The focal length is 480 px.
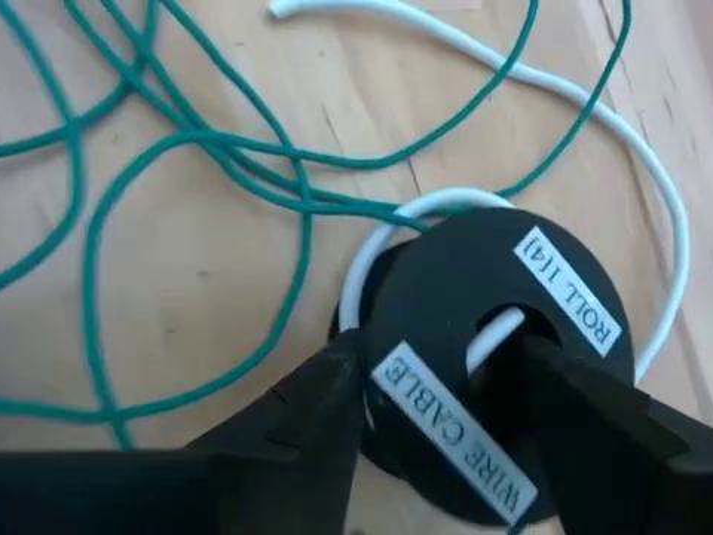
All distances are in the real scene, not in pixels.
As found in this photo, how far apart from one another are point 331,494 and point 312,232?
67mm

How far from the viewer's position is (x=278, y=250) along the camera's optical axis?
0.400 ft

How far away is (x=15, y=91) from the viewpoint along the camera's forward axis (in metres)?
0.111

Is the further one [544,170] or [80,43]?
[544,170]

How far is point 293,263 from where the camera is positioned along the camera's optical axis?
12.3 centimetres

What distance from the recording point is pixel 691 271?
0.163m

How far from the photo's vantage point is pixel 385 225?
0.123 m

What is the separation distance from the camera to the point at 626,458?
2.42 inches

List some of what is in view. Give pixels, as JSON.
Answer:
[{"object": "white cord", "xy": [536, 78]}, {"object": "tangled teal-green cord", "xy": [147, 165]}]

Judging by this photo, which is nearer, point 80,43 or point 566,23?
point 80,43

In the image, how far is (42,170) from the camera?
11.0cm

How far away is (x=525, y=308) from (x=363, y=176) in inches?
2.26

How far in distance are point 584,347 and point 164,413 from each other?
9.4 cm

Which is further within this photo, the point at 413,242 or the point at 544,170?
the point at 544,170

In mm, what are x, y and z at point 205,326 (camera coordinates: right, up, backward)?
(-35, -14, -114)

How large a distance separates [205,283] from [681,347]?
15.5 centimetres

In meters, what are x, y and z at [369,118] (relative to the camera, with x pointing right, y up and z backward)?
(0.004, 0.042, -0.135)

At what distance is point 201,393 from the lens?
0.111 meters
